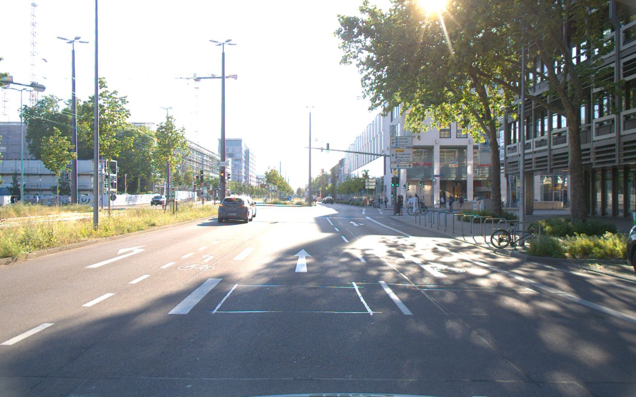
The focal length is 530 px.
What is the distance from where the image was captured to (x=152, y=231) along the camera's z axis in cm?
2141

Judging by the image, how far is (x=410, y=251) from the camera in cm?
1671

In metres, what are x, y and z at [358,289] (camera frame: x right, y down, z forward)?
(0.61, 1.55, 9.18)

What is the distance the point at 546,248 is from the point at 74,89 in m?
43.4

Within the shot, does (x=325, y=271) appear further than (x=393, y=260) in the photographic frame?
No

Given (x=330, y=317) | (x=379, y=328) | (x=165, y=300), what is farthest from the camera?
(x=165, y=300)

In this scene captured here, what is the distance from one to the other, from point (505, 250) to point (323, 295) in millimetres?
10707

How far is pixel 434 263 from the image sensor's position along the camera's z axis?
533 inches

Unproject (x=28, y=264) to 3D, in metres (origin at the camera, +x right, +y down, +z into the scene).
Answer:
(-6.31, 1.41, 11.44)

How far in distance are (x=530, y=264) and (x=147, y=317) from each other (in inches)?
421

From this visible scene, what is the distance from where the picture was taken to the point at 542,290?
9.82 m

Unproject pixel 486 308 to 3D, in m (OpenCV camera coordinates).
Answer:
(2.37, 1.58, 7.79)

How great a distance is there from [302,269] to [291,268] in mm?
308

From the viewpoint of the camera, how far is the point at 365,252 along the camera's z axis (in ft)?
51.0

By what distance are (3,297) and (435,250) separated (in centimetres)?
1261

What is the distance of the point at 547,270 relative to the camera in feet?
42.0

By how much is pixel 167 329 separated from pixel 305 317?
1.76 metres

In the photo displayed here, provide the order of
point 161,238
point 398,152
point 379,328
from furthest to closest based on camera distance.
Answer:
point 398,152 → point 161,238 → point 379,328

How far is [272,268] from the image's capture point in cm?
1168

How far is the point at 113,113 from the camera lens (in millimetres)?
21634

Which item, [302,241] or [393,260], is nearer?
[393,260]

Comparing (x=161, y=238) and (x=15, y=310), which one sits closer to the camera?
(x=15, y=310)

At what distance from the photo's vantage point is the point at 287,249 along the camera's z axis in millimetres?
15884
